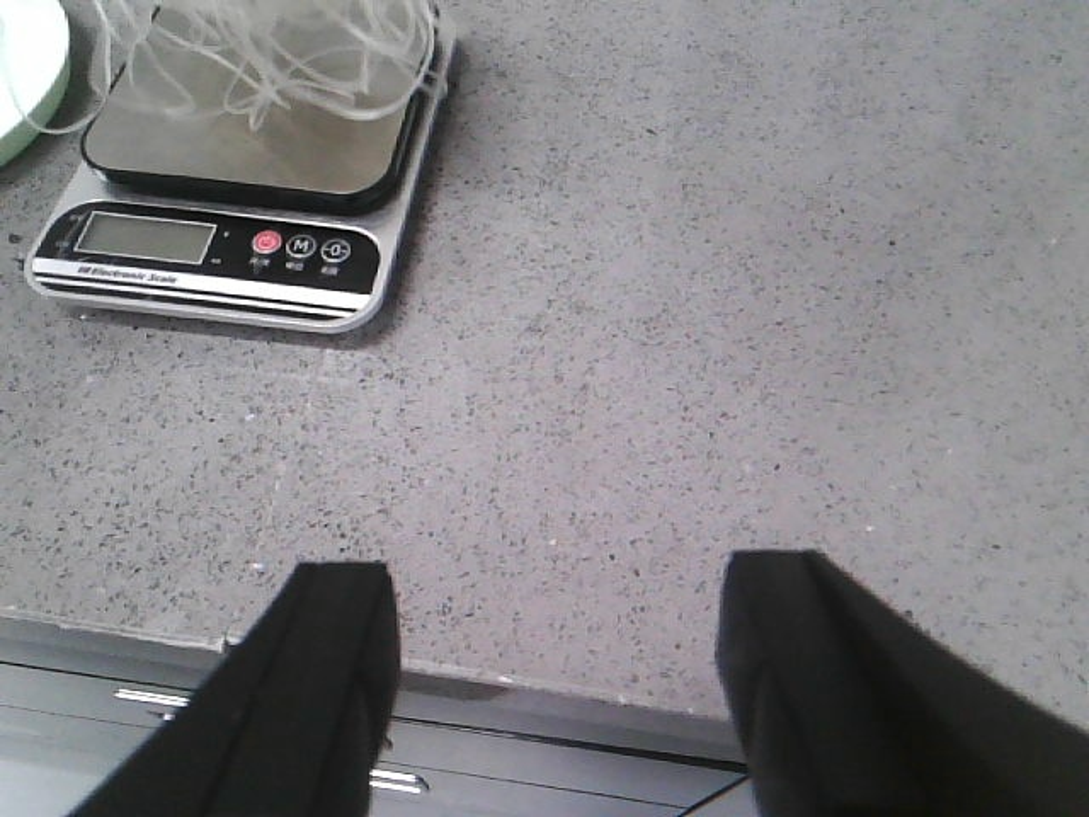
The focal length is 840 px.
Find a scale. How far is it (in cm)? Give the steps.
Pixel: (188, 217)
Endpoints: (82, 143), (417, 179)
Span in the image = √((417 − 82)² + (179 − 143)²) = 337 px
Real span ≈ 14.2 cm
Depth = focal length × real span / span in the image = 840 × 14.2 / 337 = 35.4 cm
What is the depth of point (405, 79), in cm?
38.5
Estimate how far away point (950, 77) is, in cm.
44.6
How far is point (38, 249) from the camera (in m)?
0.349
